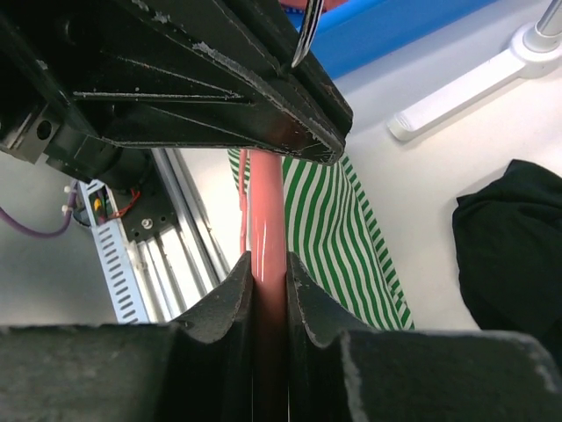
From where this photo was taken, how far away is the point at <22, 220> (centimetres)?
Around 49.8 centimetres.
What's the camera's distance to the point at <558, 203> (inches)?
Roughly 12.4 inches.
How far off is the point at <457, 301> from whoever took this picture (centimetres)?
Estimated at 34.1 centimetres.
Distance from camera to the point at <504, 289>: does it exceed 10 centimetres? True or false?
true
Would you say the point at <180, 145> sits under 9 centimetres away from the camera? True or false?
false
